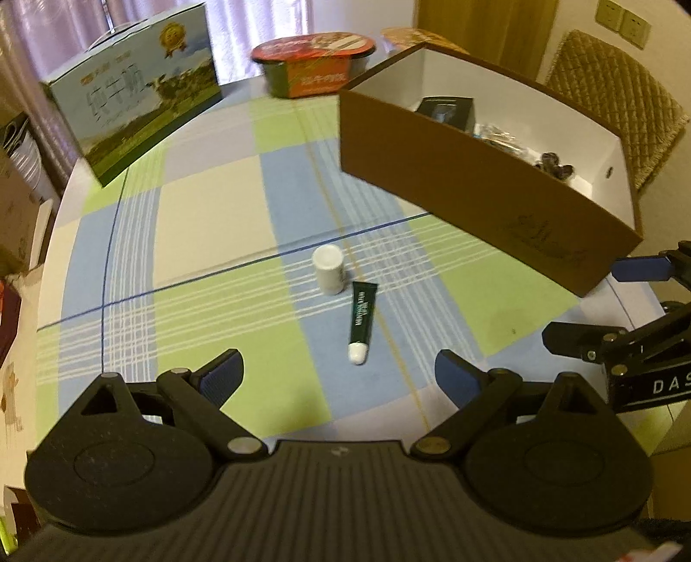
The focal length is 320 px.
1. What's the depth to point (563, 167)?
36.6 cm
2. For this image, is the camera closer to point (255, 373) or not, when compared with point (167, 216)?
Yep
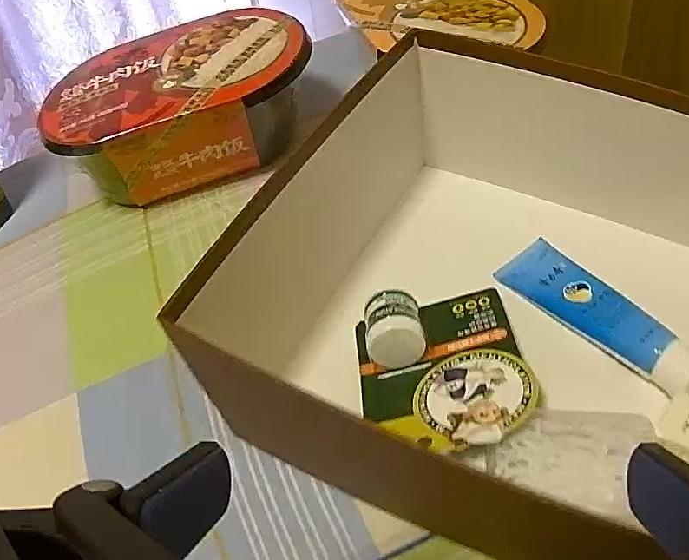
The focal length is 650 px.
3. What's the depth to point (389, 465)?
24.6 cm
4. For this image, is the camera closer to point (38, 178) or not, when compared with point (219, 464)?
Nope
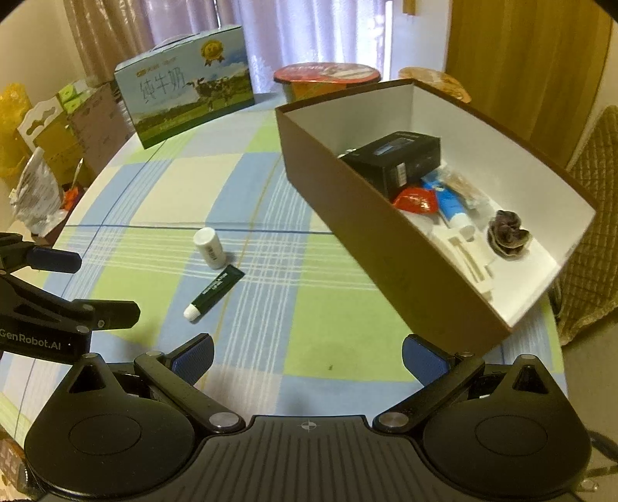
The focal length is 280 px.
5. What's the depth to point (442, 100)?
34.5 cm
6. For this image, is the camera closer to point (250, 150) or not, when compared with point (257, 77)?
Yep
